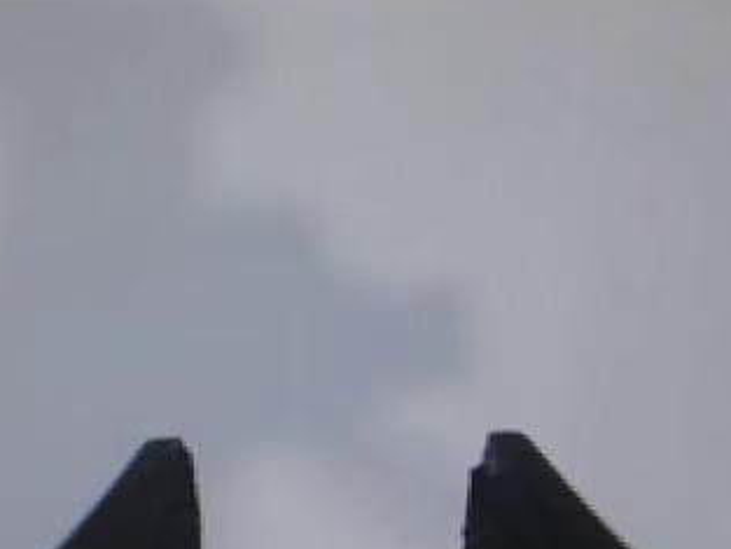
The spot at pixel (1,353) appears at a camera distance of 30.0 centimeters.
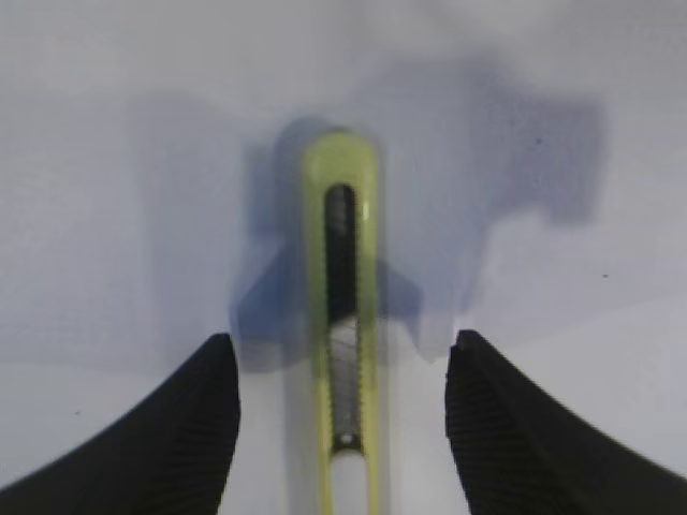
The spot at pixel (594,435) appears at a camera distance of 7.7 centimeters.
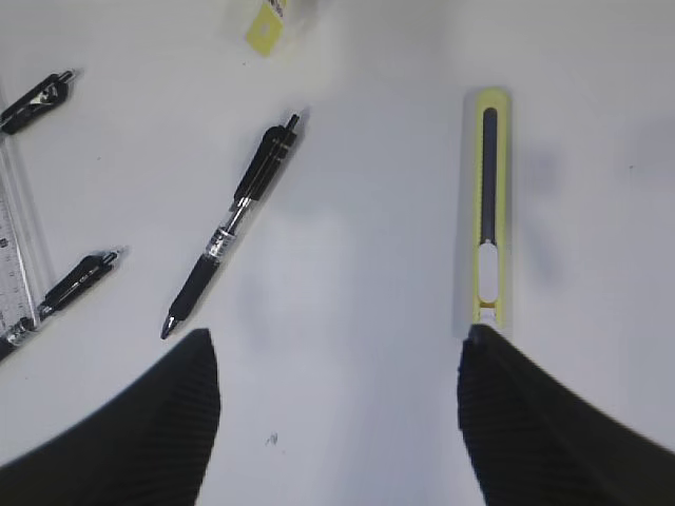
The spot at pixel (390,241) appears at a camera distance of 27.0 centimeters.
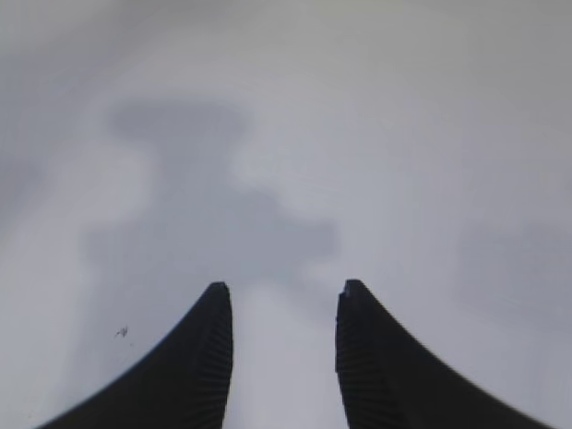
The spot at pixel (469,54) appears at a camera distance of 35.0 centimeters.
